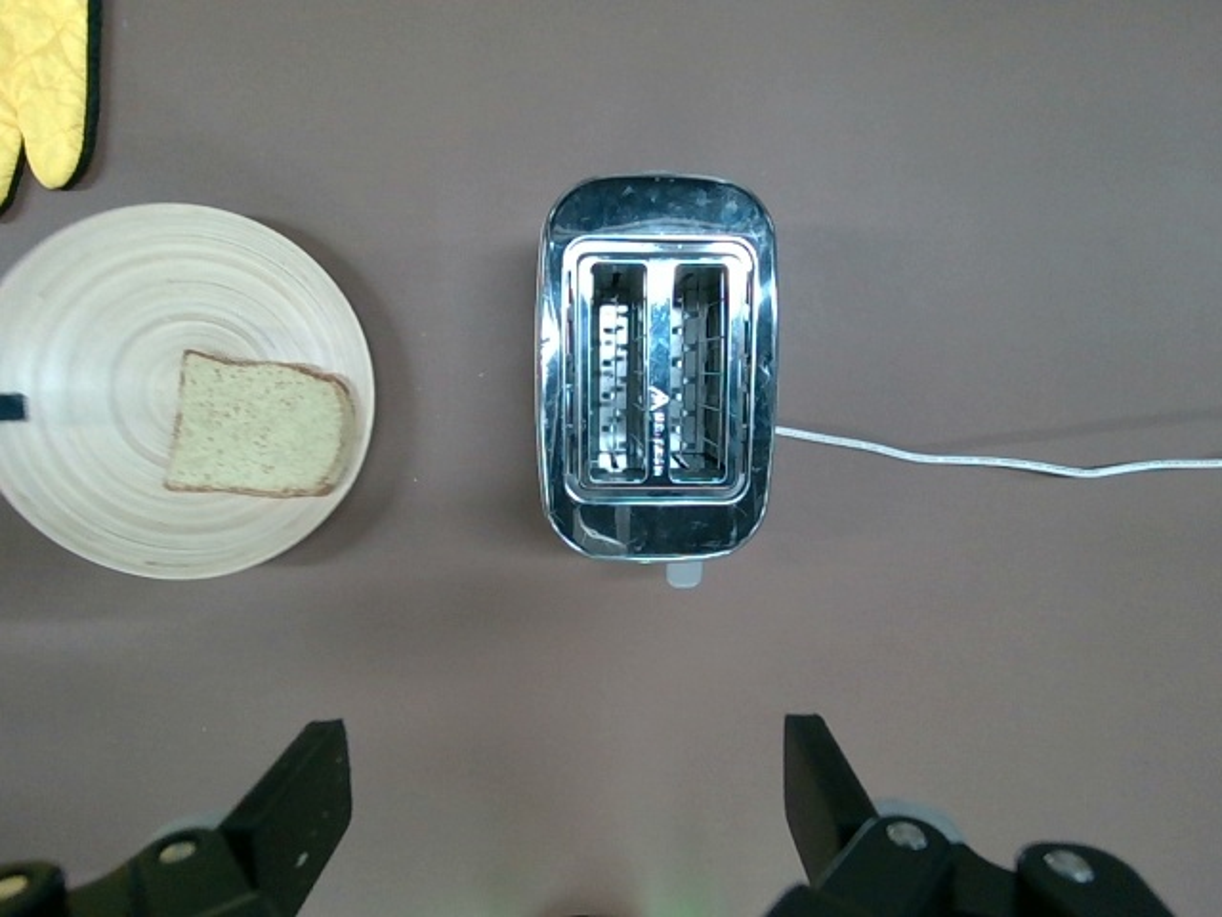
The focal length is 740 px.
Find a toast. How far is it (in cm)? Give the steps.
Pixel: (256, 423)
Endpoints: (176, 420), (354, 443)
Size in pixels = sqrt((354 - 176)**2 + (443 - 420)**2) = 179 px
Actual size ~ 15.7 cm
Distance from the camera = focal length * actual size / size in pixels = 740 * 15.7 / 179 = 64.9 cm
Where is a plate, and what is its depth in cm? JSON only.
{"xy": [113, 325], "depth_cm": 61.0}
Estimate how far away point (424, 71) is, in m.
0.615
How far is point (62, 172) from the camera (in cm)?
60.6
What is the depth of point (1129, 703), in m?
0.701
